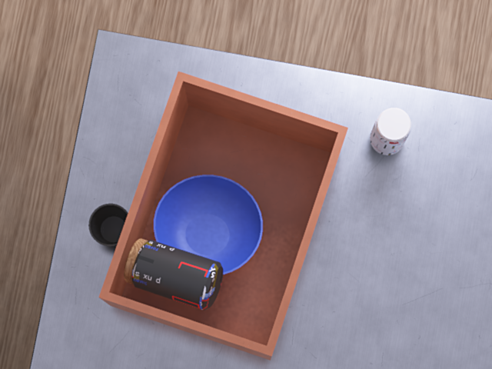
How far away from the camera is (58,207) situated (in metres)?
3.530

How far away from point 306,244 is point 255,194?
25.8 cm

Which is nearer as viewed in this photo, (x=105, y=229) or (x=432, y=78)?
(x=105, y=229)

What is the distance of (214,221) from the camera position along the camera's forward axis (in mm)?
2777

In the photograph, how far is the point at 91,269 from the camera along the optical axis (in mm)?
2832

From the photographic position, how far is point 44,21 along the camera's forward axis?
3590mm

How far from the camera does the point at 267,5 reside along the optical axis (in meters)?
3.593

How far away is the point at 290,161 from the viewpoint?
2854 millimetres

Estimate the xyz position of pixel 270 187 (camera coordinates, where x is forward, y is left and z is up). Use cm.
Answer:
(284.8, -4.3, -0.5)

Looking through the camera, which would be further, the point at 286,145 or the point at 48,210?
the point at 48,210

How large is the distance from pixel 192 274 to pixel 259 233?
0.595 feet

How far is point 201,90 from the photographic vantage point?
2683 mm

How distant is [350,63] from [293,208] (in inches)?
31.91

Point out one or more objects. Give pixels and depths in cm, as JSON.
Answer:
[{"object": "cup", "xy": [108, 224], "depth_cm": 283.9}, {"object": "bowl", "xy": [210, 220], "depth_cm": 277.7}]

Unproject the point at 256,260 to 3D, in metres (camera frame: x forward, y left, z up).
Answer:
(2.829, -0.019, -0.135)

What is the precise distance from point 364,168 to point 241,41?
81.6cm

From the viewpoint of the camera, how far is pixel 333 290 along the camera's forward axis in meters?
2.824
